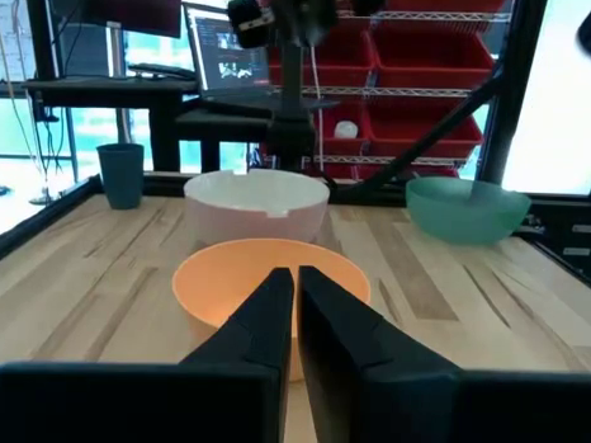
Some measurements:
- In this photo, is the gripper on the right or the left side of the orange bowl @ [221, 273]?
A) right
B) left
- A
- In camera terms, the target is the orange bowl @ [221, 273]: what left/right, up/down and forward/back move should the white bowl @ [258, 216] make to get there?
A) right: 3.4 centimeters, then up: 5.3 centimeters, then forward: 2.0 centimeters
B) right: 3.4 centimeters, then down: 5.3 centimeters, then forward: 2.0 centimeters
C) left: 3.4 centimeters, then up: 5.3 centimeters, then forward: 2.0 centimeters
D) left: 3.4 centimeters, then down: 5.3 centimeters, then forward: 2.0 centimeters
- D
